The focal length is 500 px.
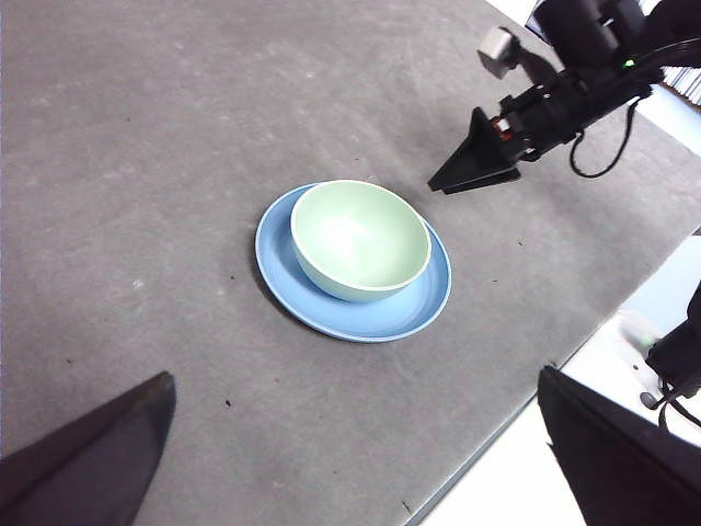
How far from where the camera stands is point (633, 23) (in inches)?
15.57

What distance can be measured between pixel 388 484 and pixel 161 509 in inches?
6.40

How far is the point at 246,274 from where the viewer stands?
0.47 metres

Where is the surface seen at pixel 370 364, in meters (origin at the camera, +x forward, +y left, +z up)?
(0.444, -0.011, -0.090)

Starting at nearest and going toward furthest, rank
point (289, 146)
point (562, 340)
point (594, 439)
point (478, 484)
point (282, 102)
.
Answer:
point (594, 439), point (478, 484), point (562, 340), point (289, 146), point (282, 102)

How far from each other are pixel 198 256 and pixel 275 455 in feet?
0.65

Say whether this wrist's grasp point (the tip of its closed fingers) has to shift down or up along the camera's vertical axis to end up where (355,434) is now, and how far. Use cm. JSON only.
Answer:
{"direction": "down", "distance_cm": 10.8}

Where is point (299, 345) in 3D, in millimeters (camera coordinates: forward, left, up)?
(436, 52, -72)

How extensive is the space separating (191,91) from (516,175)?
399mm

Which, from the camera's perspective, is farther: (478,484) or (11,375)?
(478,484)

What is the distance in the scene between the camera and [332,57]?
0.75 meters

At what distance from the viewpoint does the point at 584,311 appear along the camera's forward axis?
557 mm

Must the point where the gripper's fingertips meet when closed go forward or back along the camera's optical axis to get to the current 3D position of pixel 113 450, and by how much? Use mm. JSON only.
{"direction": "back", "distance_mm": 27}

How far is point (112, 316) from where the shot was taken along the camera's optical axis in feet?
1.34

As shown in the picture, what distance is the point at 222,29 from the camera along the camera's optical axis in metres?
0.71

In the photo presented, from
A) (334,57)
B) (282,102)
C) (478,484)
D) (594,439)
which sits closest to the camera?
(594,439)

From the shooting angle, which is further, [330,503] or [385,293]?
[385,293]

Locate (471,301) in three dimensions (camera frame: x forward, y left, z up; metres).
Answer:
(0.522, -0.118, -0.040)

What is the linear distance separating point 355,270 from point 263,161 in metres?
0.18

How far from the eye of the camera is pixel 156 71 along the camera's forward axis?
2.021 feet

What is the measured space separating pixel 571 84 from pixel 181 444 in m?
0.43

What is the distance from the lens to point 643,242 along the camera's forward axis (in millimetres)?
667

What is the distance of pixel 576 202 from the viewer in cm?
68.5

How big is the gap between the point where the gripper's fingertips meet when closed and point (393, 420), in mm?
313

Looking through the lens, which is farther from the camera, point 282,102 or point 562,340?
point 282,102

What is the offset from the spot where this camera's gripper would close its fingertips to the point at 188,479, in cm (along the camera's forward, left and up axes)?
(22.8, 12.0, -12.2)

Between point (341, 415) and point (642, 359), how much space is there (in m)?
0.34
